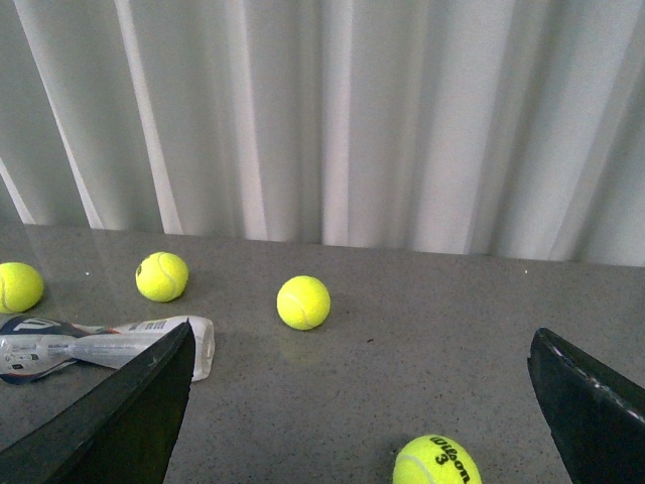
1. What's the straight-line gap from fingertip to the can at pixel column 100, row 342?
38.6 centimetres
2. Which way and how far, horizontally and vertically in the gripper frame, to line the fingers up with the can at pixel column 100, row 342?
left by 23.2 centimetres, down by 21.4 centimetres
